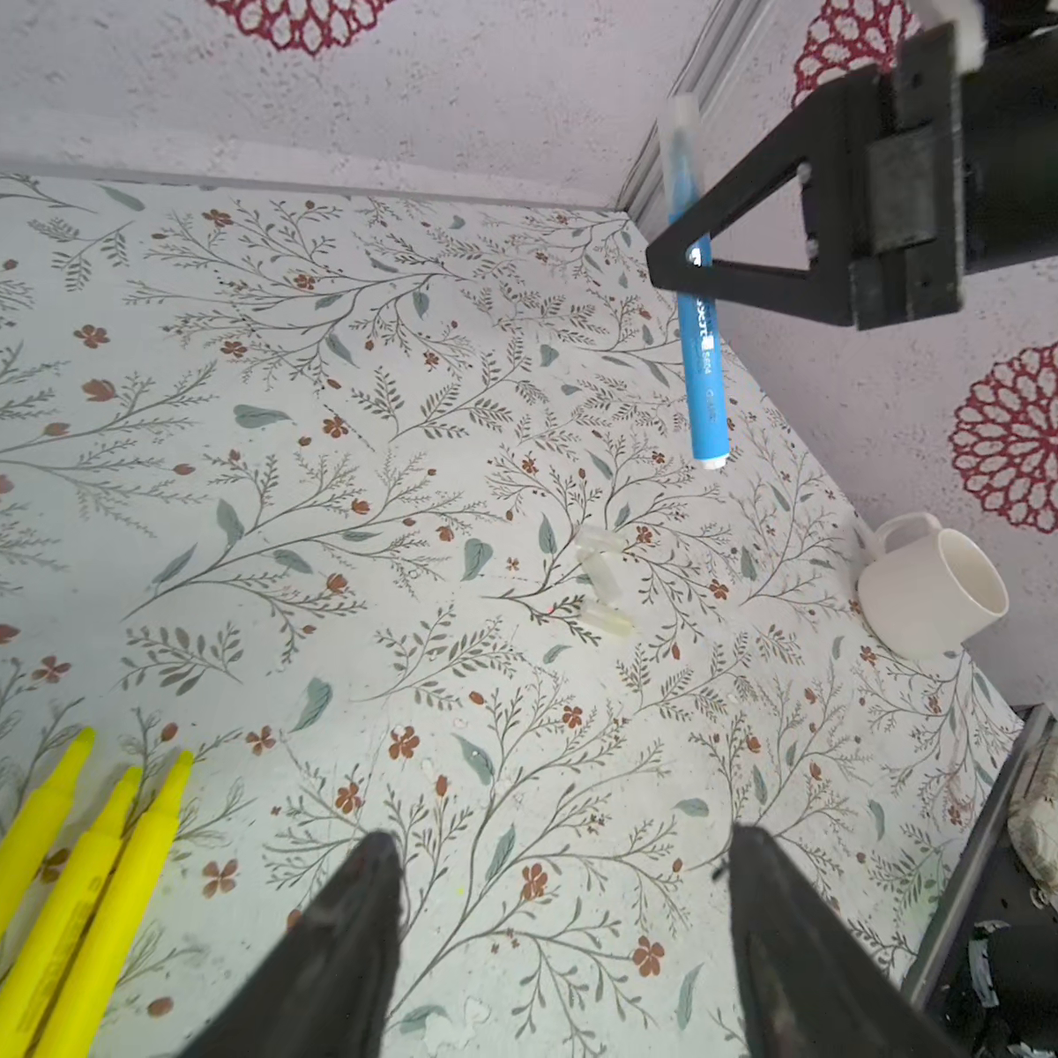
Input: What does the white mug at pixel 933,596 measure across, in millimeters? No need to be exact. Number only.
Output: 125
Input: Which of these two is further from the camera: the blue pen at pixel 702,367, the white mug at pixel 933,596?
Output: white mug
